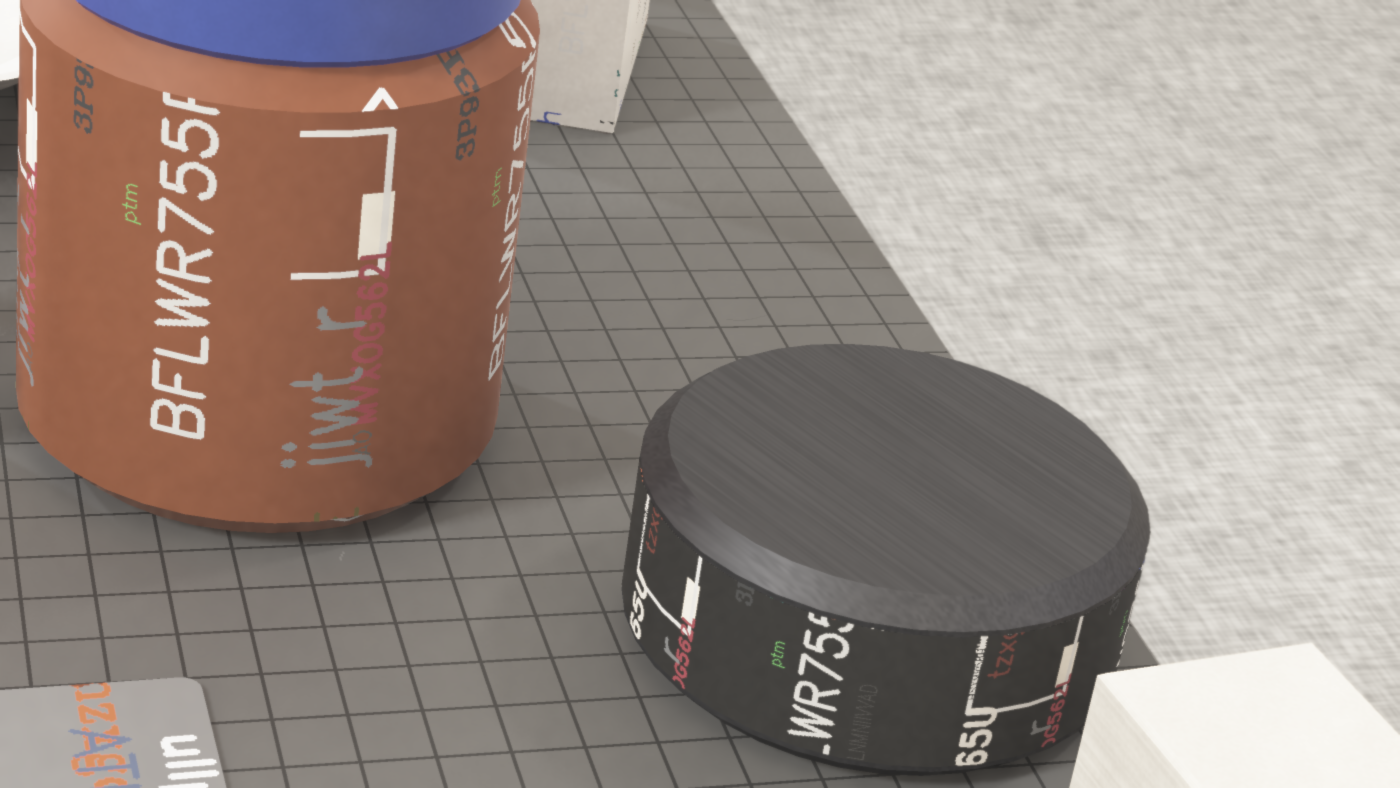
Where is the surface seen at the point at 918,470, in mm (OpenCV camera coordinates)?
(36, 13, 459)

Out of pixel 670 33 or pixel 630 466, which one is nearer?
pixel 630 466

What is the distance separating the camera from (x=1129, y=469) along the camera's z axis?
7.228 ft

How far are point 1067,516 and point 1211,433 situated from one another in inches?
72.91

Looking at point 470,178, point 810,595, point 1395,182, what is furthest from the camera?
point 1395,182

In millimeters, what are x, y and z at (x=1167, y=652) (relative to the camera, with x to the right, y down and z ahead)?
(332, 183, 1988)

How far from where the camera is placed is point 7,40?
62.9cm

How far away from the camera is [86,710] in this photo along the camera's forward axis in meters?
0.43

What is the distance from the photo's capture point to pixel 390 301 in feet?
1.51

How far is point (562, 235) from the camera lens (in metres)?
0.59

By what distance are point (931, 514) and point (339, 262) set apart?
103 mm

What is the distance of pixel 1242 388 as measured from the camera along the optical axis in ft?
7.69

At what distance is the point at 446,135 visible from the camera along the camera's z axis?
17.71 inches

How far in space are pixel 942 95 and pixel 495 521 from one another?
2.34 metres

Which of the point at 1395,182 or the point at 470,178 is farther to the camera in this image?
the point at 1395,182

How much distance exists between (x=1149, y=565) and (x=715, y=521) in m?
1.68

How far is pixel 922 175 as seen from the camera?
2.62 metres

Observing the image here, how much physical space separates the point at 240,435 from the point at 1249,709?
170 mm

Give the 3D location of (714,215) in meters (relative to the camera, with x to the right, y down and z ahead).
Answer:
(0.003, -0.039, 0.609)

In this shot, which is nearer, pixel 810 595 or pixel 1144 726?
pixel 1144 726

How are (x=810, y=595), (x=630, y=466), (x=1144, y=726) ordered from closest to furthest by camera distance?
(x=1144, y=726), (x=810, y=595), (x=630, y=466)

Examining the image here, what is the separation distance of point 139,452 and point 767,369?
0.11m

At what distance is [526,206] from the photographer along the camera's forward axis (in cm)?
60.1
